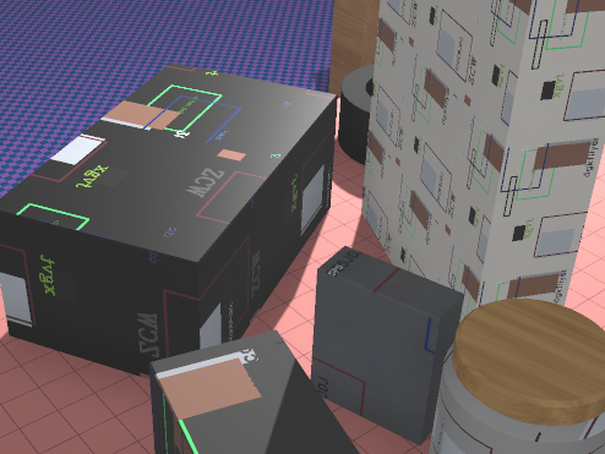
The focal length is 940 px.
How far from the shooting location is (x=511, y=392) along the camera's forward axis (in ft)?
1.337

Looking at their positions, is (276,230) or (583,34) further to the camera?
(276,230)

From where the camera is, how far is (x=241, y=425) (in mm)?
420

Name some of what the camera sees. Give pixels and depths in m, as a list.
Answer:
- box [382, 340]: 0.492 m
- jar [523, 417]: 0.410 m

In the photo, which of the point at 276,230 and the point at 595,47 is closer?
the point at 595,47

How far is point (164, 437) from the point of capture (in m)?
0.455

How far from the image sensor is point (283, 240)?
618 millimetres

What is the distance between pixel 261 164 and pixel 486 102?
0.493 ft

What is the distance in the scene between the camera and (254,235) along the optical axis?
0.559 m

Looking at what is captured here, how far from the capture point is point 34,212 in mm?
519

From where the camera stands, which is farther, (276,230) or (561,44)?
(276,230)

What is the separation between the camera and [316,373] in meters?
0.533

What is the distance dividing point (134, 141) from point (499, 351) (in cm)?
27.8

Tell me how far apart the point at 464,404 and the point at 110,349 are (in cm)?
22.0

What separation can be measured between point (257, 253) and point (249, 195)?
4.6 cm

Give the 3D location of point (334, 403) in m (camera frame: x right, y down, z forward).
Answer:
(0.018, 0.101, 0.536)

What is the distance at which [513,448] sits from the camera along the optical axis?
416 mm

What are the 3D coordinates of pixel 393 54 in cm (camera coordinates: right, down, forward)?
(5.8, -11.1, 60.5)
